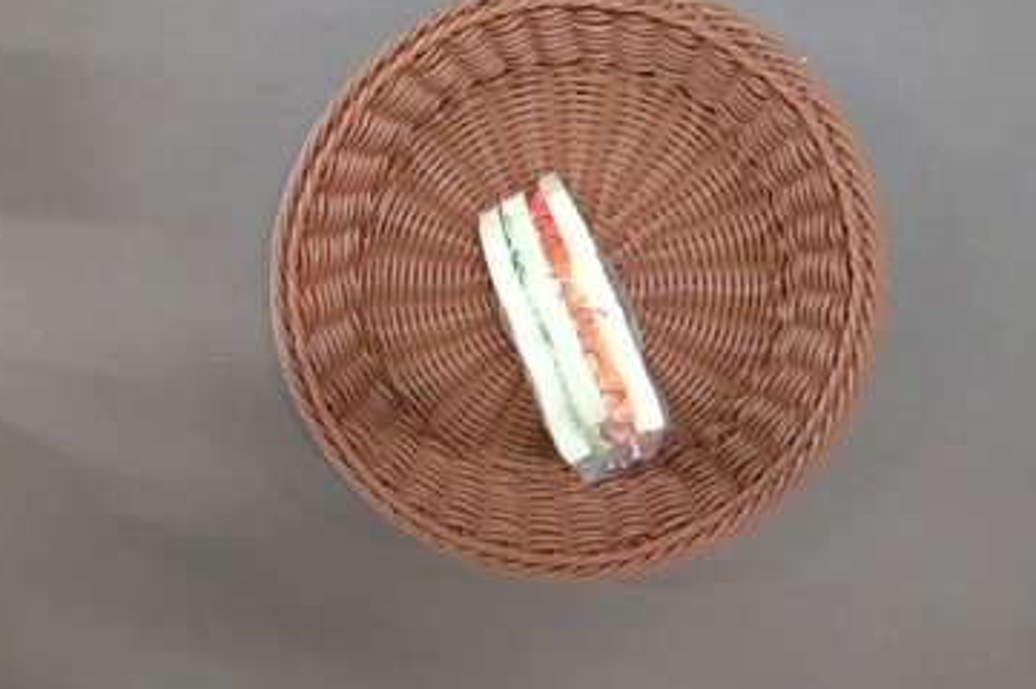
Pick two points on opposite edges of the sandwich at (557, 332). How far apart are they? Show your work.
Real size: about 5.0 cm
Edge pixels: (518, 348), (622, 308)
Size in the image = sqrt((622 - 518)^2 + (348 - 308)^2) = 111 px
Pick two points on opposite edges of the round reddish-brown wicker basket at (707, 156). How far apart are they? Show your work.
Real size: about 28.9 cm
Edge pixels: (274, 275), (879, 275)
Size in the image = 879 - 274 = 605 px
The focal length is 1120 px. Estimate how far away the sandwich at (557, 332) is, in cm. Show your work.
Depth = focal length * real size / size in the image = 1120 * 5.0 / 111 = 50.5 cm
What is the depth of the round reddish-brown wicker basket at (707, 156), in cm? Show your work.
Depth = focal length * real size / size in the image = 1120 * 28.9 / 605 = 53.5 cm
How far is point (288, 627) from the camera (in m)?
0.652
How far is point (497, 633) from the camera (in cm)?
64.1
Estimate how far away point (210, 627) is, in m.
0.656
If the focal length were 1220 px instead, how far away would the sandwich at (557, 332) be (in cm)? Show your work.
Depth = focal length * real size / size in the image = 1220 * 5.0 / 111 = 55.0 cm
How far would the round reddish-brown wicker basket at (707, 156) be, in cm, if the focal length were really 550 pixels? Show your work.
Depth = focal length * real size / size in the image = 550 * 28.9 / 605 = 26.3 cm
